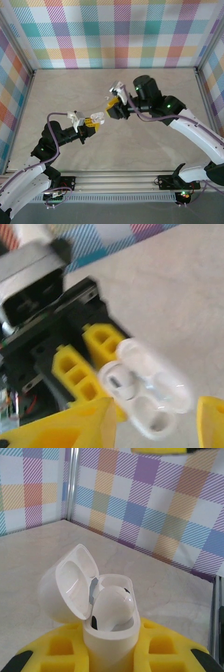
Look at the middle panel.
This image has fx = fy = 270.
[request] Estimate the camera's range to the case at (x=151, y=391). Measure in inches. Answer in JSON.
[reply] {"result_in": 6.7}
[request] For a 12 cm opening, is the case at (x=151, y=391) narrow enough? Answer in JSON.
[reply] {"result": true}
